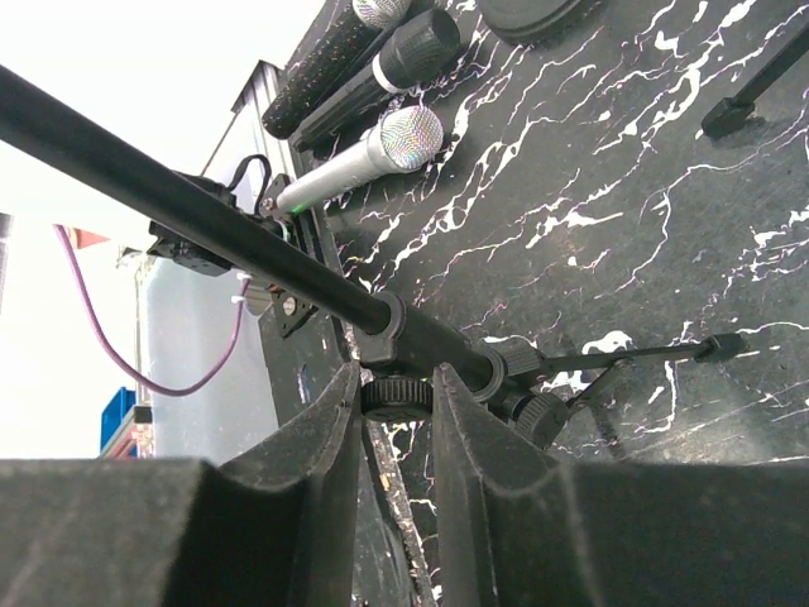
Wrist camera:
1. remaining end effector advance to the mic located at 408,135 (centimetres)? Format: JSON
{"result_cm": 26.0}
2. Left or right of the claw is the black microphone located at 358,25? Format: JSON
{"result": "left"}
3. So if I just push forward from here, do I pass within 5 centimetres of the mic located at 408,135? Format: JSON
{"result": false}
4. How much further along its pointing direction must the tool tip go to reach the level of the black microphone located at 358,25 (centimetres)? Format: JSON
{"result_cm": 41.8}
